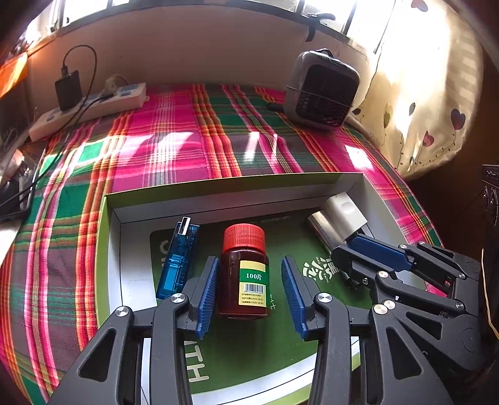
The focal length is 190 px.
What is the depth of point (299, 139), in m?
0.264
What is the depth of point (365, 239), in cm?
14.0
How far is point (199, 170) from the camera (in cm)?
18.3
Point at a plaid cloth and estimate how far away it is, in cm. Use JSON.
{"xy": [196, 131], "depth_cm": 22.4}
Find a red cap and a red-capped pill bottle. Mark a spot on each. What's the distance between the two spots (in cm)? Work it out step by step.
Red cap: pixel (239, 235), depth ≈ 11.3 cm
Red-capped pill bottle: pixel (243, 293), depth ≈ 9.4 cm
Difference in the image plane ≈ 2.8 cm
Depth difference = 11.3 - 9.4 = 1.9 cm
Straight-line distance = sqrt(difference in the image plane^2 + depth difference^2) = sqrt(2.8^2 + 1.9^2) = 3.4 cm
